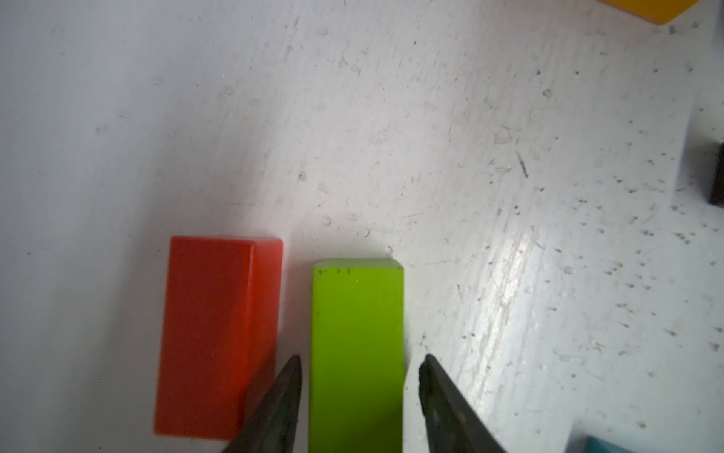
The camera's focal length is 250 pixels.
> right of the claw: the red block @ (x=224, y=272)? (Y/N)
N
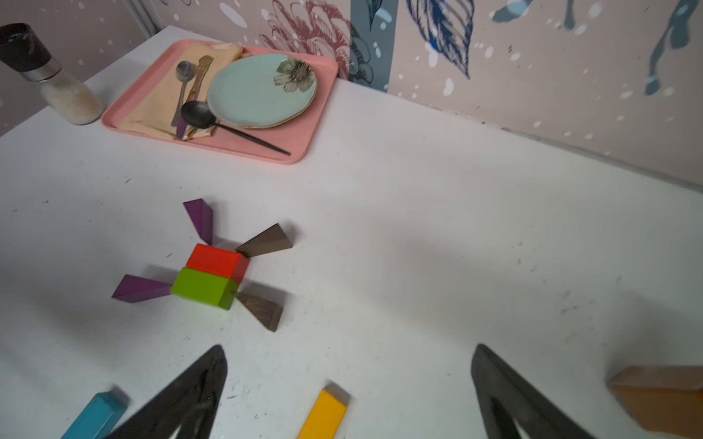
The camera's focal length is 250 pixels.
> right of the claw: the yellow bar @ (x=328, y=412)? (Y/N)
N
